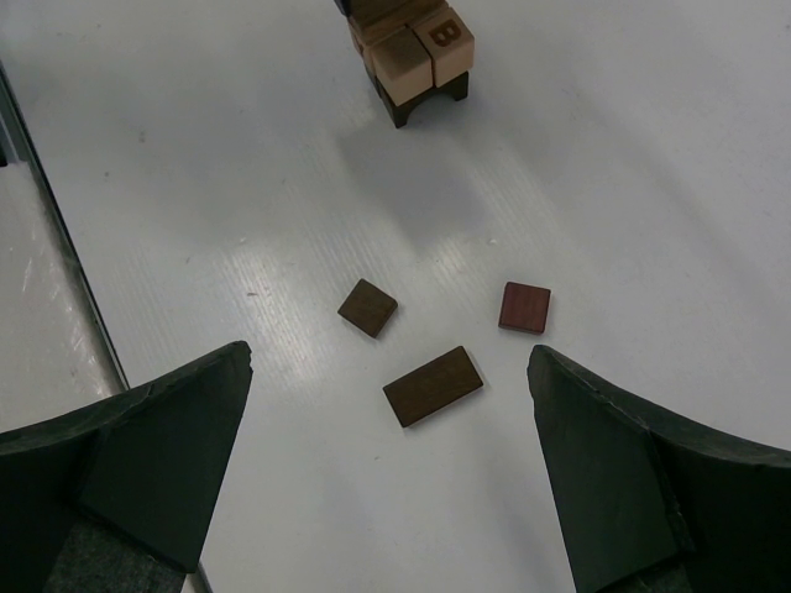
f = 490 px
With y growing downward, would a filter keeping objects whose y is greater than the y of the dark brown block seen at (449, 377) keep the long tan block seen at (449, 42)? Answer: no
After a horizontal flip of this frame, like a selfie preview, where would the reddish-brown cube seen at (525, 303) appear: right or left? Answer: left
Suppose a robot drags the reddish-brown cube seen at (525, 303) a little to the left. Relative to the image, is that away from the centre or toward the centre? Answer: toward the centre
